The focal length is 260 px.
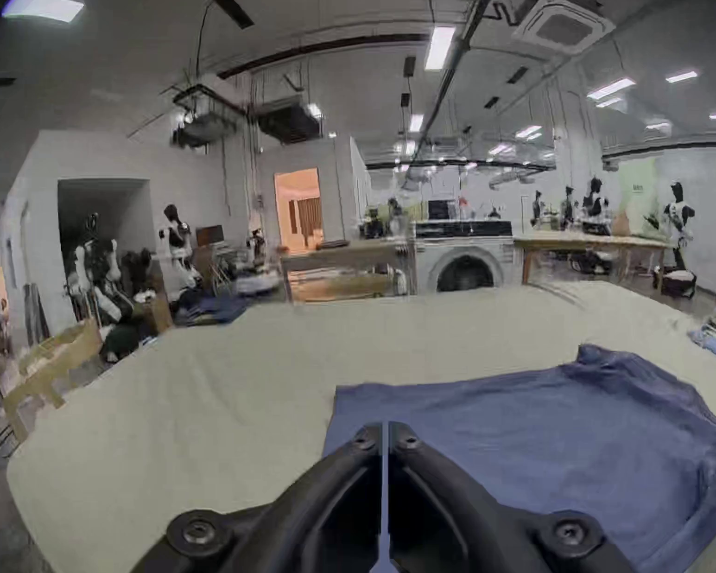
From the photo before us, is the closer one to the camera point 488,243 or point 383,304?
point 383,304

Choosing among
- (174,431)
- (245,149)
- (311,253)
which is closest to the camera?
(174,431)

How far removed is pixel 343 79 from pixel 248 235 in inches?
201.46

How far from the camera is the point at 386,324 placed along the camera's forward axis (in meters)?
0.763

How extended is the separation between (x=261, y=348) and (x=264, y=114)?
5.498 metres

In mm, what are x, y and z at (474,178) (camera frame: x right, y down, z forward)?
(3606, -3497, 7400)

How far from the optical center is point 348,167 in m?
6.087

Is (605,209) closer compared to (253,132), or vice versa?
(605,209)

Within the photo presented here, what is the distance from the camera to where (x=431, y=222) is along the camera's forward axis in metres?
1.403

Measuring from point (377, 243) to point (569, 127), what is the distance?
674.9 centimetres

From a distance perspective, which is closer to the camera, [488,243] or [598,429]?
[598,429]

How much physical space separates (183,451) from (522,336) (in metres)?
0.750

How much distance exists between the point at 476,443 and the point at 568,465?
132 mm

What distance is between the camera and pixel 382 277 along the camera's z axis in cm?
203.6

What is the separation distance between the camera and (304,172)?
633.5cm

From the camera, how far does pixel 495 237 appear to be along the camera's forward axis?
53.31 inches

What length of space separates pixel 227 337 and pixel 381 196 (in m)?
7.958

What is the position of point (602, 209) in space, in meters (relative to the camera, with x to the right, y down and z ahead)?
(3.743, -1.306, 2.809)

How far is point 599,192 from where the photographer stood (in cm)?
293.0

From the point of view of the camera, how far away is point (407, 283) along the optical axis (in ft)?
5.327

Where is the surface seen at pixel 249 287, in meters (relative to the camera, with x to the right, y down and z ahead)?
(-1.640, -0.001, 3.801)

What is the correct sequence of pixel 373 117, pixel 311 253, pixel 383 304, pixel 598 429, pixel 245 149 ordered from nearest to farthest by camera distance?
pixel 598 429 → pixel 383 304 → pixel 311 253 → pixel 245 149 → pixel 373 117

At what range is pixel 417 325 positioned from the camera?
0.727 meters
